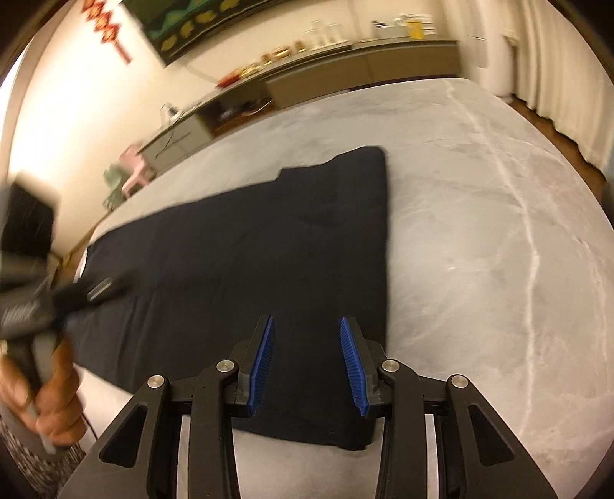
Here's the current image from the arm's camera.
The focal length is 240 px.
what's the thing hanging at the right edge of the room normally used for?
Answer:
It looks like a curtain, which is normally used to cover a window or doorway and block light.
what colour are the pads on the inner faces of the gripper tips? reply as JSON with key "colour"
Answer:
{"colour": "blue"}
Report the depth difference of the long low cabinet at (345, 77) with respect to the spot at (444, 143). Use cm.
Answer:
about 82.9 cm
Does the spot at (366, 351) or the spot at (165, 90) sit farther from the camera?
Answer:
the spot at (165, 90)
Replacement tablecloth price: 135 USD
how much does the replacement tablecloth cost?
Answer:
The replacement tablecloth costs 135 USD.
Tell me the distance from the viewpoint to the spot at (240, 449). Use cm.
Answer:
about 16.2 cm
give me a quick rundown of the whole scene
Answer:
A dark cloth lies spread over a pale marble-look tabletop, with black gripper fingers reaching in from the bottom and a hand holding another black device at the left. Behind the table there's a long low cabinet with assorted items on top, small pink and green chairs to the left, and a pale curtain on the right.
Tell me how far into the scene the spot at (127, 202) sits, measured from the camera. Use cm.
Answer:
about 60.5 cm
